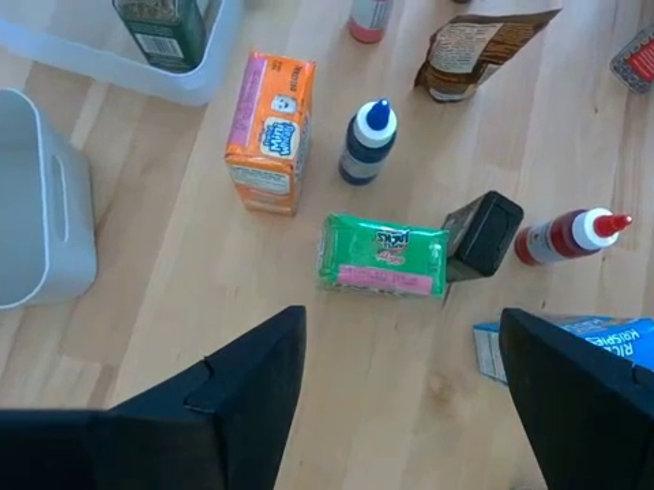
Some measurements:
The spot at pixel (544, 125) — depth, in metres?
I'd say 0.401 metres.
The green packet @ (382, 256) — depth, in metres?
I'd say 0.246 metres.
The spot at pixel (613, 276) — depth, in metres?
I'd say 0.384 metres.
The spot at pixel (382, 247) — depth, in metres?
I'd say 0.246 metres.
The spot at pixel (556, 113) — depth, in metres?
I'd say 0.404 metres.
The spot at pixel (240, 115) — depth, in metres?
I'd say 0.255 metres.
